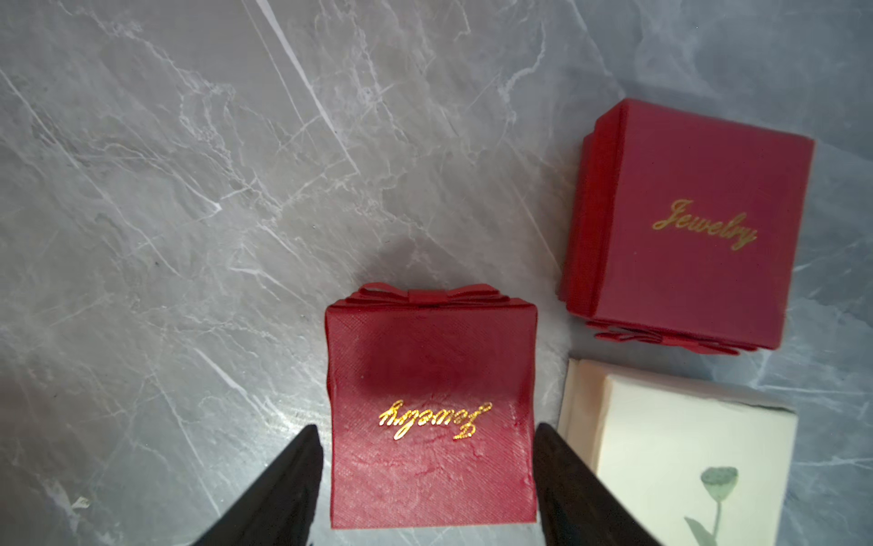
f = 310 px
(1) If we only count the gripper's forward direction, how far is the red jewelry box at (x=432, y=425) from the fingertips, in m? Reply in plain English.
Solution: Moving straight along its axis, the tool tip reaches the level of the red jewelry box at (x=432, y=425) after 0.021 metres.
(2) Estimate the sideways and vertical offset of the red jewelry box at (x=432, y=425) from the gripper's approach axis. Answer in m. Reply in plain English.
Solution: To line the gripper up with the red jewelry box at (x=432, y=425) in its own frame, it should move 0.001 metres to the right and 0.021 metres down.
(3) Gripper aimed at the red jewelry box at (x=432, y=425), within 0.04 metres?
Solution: yes
